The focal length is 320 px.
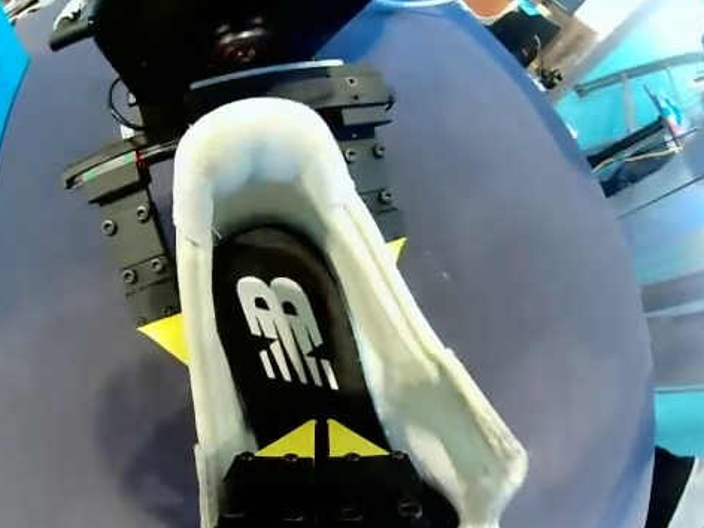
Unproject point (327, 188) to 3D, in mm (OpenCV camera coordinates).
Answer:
(-7, -22, 88)

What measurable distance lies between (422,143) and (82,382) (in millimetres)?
289

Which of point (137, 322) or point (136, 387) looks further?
point (136, 387)

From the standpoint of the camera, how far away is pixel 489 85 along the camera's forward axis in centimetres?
29.5

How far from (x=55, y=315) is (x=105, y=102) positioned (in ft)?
0.589

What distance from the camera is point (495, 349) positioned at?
7.85 inches

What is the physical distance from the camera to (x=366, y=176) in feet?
0.418

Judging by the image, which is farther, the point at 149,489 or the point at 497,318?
the point at 497,318

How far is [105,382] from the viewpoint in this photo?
0.130 m

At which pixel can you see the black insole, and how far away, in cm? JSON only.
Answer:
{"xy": [282, 339], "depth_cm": 12.8}

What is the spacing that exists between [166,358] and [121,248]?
0.081m

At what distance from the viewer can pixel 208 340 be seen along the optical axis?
83 millimetres

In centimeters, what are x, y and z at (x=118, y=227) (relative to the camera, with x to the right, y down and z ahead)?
(-8.4, -1.6, 9.2)

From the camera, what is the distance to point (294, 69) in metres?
0.097

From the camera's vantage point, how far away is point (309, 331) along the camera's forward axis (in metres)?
0.130

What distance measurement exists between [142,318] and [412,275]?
0.153 metres

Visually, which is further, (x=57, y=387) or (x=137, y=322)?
(x=57, y=387)

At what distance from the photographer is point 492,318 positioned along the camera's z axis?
205mm
